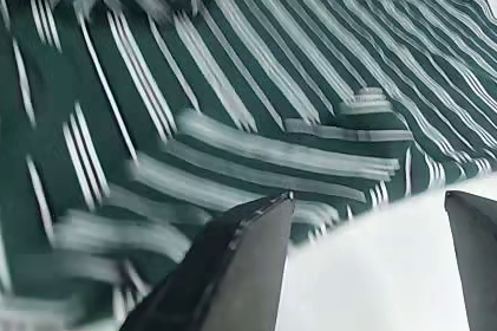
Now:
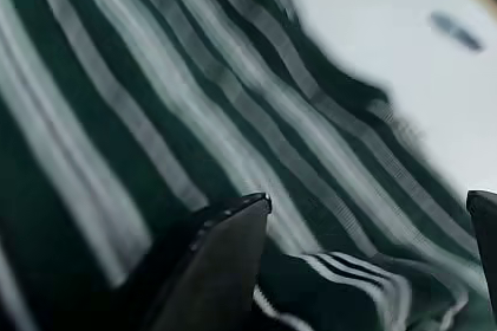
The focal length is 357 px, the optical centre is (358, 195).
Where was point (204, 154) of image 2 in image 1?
[406, 89]
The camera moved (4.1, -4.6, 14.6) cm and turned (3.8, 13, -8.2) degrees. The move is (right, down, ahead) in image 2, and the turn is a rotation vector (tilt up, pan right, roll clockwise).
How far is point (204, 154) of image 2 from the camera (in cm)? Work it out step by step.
In image 1: (406, 89)
Lens distortion: small
With the camera's turn undone = (406, 89) rotated by (-3.8, -13, 8.2) degrees = (337, 117)
Parallax in x = 337 - 204 = 133 px
Pixels from centre = 337 - 358 = -21 px
Depth = (focal length * move right - pixels from centre * move ahead) / parallax = (357 * 4.1 - (-21) * 14.6) / 133 = (1463.7 - (-306.6)) / 133 = 1770.3 / 133 = 13.3 cm
